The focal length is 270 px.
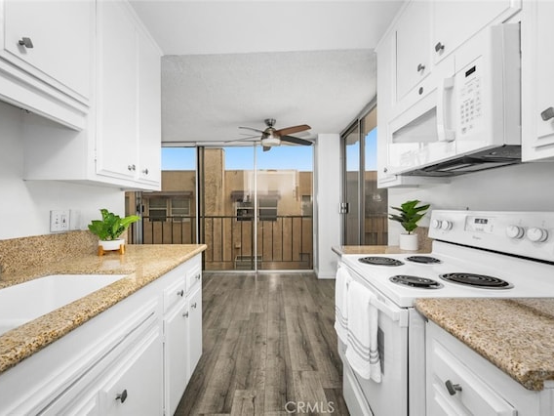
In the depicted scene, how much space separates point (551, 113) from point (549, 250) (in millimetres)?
500

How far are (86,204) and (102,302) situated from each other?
119 cm

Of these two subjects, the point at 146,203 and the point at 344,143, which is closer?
the point at 344,143

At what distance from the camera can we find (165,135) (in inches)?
180

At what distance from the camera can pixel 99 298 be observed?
84 centimetres

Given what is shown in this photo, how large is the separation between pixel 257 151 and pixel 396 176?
11.7 feet

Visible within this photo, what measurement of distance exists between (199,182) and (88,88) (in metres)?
3.84

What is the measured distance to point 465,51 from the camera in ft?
3.54

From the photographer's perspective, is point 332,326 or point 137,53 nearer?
point 137,53

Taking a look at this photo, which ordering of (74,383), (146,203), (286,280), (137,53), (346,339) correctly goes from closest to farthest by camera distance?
(74,383) < (346,339) < (137,53) < (286,280) < (146,203)

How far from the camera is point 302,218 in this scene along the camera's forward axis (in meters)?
5.30

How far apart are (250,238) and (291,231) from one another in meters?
0.82

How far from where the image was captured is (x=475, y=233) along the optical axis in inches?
52.7

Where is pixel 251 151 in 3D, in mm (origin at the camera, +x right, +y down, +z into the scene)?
(-501, -1058, 5060)

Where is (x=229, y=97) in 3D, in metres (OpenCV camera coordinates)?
(-0.56, -1.28, 3.09)

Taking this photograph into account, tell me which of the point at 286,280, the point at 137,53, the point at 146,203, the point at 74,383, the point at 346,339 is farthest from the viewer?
the point at 146,203

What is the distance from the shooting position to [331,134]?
468cm

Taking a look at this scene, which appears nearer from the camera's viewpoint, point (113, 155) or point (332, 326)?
point (113, 155)

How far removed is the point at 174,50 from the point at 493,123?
209cm

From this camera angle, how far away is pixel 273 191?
514 centimetres

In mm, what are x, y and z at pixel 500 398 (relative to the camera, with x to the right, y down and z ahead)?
(481, 411, 596)

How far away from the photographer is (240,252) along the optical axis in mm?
5239

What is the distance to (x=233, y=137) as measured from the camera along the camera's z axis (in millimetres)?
4730
